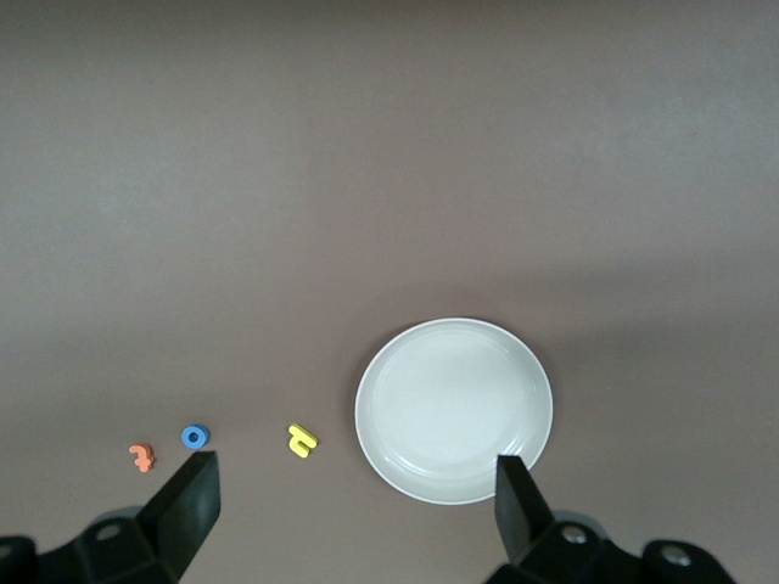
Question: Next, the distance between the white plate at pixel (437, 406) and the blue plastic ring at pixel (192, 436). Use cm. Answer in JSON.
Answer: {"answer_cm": 26}

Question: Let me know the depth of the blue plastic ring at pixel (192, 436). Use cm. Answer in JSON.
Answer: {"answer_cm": 50}

